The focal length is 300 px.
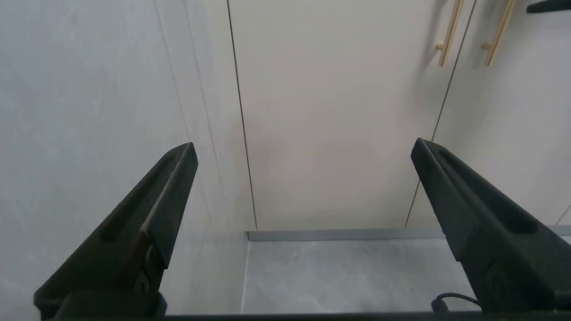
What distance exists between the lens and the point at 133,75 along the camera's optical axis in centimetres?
21.8

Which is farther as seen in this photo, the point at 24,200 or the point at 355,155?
the point at 355,155

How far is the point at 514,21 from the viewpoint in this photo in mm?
438

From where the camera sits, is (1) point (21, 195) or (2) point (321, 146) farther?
(2) point (321, 146)

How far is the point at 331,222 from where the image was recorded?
27.88 inches

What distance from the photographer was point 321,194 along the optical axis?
25.58 inches

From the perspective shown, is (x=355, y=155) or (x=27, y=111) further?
(x=355, y=155)

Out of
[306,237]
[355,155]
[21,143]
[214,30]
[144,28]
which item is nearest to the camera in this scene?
[21,143]

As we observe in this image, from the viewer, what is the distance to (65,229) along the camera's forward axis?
15.6 centimetres

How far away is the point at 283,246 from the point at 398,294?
0.33 m

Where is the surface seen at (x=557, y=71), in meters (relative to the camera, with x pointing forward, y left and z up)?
(0.490, -0.460, 0.150)

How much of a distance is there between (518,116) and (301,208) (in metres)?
0.46

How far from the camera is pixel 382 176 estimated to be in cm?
62.0

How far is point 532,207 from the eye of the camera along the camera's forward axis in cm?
70.0

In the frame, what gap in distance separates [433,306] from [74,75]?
859 mm

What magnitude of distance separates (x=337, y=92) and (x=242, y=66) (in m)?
0.16

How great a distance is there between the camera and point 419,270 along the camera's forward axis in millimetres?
800

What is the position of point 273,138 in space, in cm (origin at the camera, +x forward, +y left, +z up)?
(55.4, 2.1, 4.1)

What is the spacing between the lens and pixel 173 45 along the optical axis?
0.933ft

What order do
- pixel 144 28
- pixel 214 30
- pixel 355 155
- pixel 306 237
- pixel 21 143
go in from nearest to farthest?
pixel 21 143, pixel 144 28, pixel 214 30, pixel 355 155, pixel 306 237

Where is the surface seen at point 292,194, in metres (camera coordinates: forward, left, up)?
(0.647, -0.016, -0.075)

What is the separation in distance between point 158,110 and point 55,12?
0.367 ft
